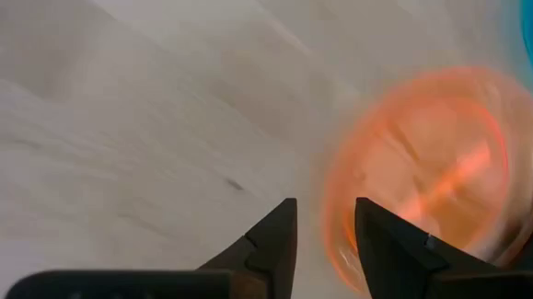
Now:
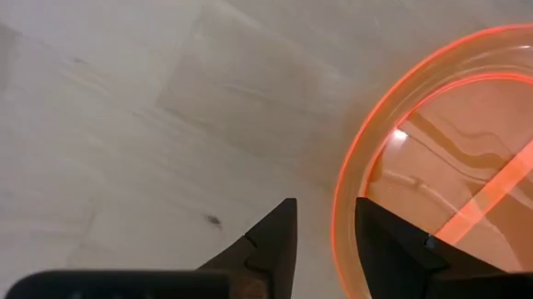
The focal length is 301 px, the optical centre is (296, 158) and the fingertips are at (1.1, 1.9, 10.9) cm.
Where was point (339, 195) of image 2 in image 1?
[333, 179]
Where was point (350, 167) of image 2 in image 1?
[343, 159]
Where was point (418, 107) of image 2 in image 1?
[396, 119]
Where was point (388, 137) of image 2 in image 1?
[373, 140]
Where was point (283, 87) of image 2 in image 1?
[307, 92]
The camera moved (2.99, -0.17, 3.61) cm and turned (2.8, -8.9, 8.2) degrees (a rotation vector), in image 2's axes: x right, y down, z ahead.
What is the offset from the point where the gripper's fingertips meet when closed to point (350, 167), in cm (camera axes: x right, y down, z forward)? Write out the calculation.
Match in image 1: (343, 159)
Lens distortion: small
Without the rotation = (343, 159) rotated by (-2.8, 8.9, -8.2) degrees = (393, 164)
Shift in x = 393 − 350 = 43 px
Pixels from centre = 393 − 296 = 97 px
Depth = (focal length × move right − pixels from centre × move ahead) ÷ shift = (301 × 2.99 − 97 × 3.61) ÷ 43 = (899.99 − 350.17) ÷ 43 = 549.82 ÷ 43 = 12.8 cm
Right of the camera = (x − centre x) × depth ÷ focal length = (350 − 296) × 12.8 ÷ 301 = 2.3 cm
Down from the camera = (y − centre y) × depth ÷ focal length = (167 − 158) × 12.8 ÷ 301 = 0.4 cm
From the fingertips = (right, down, depth) − fingertips = (2.3, 0.4, 12.8) − (1.1, 1.9, 10.9) = (1.2, -1.5, 1.9) cm
Would closing now pinch that exact spot? no
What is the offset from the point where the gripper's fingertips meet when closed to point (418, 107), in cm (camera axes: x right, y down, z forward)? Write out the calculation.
Match in image 1: (396, 119)
Lens distortion: small
Without the rotation = (396, 119) rotated by (-2.8, 8.9, -8.2) degrees = (444, 114)
Shift in x = 444 − 418 = 26 px
Pixels from centre = 444 − 296 = 148 px
Depth = (focal length × move right − pixels from centre × move ahead) ÷ shift = (301 × 2.99 − 148 × 3.61) ÷ 26 = (899.99 − 534.28) ÷ 26 = 365.71 ÷ 26 = 14.1 cm
Right of the camera = (x − centre x) × depth ÷ focal length = (418 − 296) × 14.1 ÷ 301 = 5.7 cm
Down from the camera = (y − centre y) × depth ÷ focal length = (107 − 158) × 14.1 ÷ 301 = -2.4 cm
From the fingertips = (right, down, depth) − fingertips = (5.7, -2.4, 14.1) − (1.1, 1.9, 10.9) = (4.6, -4.3, 3.2) cm
Would closing now pinch that exact spot? no
